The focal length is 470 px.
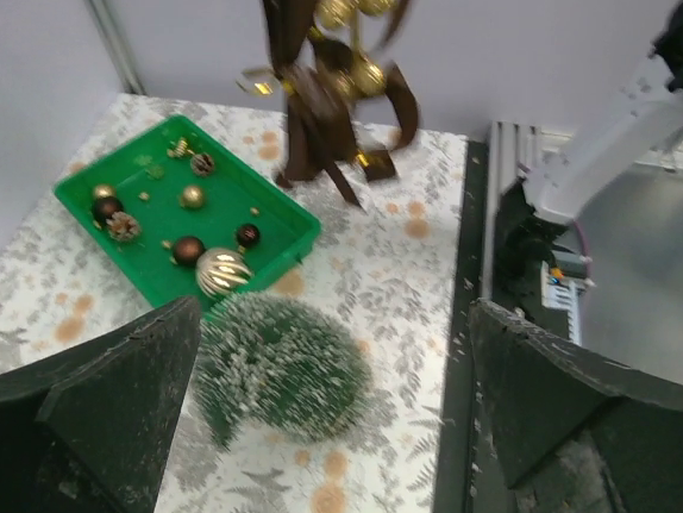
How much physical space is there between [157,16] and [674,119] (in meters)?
0.811

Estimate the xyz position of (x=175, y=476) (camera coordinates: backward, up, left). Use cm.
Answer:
(-54.1, -25.8, 19.5)

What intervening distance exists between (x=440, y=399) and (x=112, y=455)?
54.1 cm

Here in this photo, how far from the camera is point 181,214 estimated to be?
75.6 centimetres

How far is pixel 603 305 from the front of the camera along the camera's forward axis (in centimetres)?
65.4

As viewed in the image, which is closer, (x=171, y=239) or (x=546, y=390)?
(x=546, y=390)

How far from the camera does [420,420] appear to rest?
57.2 cm

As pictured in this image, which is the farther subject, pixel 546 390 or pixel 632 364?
pixel 632 364

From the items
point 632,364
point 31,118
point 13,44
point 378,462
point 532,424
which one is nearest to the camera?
point 532,424

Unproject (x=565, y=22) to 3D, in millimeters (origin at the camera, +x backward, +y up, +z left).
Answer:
(-696, 356, -341)

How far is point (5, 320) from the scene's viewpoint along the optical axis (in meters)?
0.657

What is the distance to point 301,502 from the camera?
524 mm

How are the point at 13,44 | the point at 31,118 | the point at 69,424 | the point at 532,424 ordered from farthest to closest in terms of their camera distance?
the point at 31,118
the point at 13,44
the point at 532,424
the point at 69,424

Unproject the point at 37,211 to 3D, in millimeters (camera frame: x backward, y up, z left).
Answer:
(-771, 77, 514)

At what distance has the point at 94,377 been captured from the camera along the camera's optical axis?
0.086 metres

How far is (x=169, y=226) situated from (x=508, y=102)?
0.626 metres

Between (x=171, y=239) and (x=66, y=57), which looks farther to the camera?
(x=66, y=57)

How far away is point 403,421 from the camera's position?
0.571m

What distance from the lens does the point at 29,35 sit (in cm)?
70.5

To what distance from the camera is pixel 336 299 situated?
2.192ft

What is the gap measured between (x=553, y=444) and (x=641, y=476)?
1.06 inches

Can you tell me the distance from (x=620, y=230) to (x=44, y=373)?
0.810 meters

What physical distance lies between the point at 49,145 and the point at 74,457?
2.855 ft
